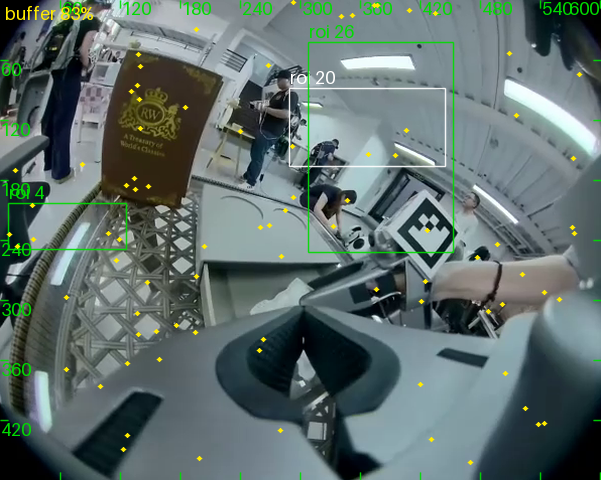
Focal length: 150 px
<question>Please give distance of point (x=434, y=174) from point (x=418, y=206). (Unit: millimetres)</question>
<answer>Around 5327 mm.</answer>
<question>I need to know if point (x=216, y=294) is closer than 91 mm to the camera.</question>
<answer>Nope.</answer>
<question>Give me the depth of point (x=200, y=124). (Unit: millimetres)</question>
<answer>Around 156 mm.</answer>
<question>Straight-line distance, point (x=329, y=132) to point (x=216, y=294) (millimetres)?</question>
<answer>Around 4818 mm.</answer>
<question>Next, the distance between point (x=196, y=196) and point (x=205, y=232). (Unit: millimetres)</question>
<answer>Around 196 mm.</answer>
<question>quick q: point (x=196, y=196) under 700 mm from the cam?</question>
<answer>Yep.</answer>
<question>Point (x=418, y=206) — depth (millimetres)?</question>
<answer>Around 118 mm.</answer>
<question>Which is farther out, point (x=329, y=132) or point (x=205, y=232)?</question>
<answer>Point (x=329, y=132).</answer>
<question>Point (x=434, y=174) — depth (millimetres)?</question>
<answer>Around 3329 mm.</answer>
